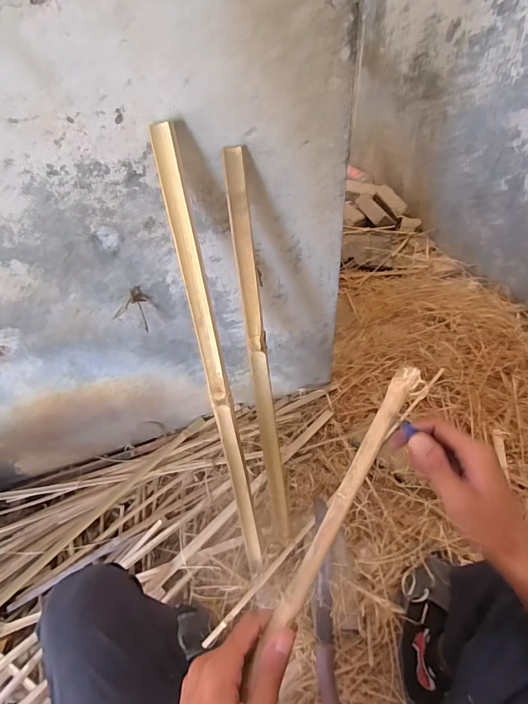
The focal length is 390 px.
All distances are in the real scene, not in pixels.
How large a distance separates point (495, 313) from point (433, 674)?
969 millimetres

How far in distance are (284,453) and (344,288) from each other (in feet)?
2.388

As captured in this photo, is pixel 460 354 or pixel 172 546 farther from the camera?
pixel 460 354

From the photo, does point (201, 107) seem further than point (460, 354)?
No

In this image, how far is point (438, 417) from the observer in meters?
0.997

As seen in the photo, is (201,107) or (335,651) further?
(335,651)

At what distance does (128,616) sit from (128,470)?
618mm

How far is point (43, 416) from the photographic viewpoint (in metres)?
0.908

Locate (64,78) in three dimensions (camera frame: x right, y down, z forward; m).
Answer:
(-0.246, -0.337, 0.477)

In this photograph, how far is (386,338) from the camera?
1.285 m

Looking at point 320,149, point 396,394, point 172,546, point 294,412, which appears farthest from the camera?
point 294,412

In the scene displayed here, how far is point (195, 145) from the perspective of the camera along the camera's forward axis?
58.1 centimetres

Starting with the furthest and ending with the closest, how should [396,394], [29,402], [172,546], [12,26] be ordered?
1. [172,546]
2. [29,402]
3. [12,26]
4. [396,394]

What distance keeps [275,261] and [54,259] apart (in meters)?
0.395

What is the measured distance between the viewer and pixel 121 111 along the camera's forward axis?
0.522 m

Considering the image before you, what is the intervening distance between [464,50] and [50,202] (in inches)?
51.76

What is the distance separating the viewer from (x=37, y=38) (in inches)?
17.54

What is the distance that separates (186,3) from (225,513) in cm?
94.3

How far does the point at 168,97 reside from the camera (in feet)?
1.734

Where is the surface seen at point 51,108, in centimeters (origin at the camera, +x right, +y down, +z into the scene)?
(-27.2, -31.2, 49.7)

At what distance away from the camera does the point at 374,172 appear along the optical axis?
1.847m

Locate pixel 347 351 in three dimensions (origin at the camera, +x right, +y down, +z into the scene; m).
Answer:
(0.277, -0.003, 1.288)

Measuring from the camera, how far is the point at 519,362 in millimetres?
1086
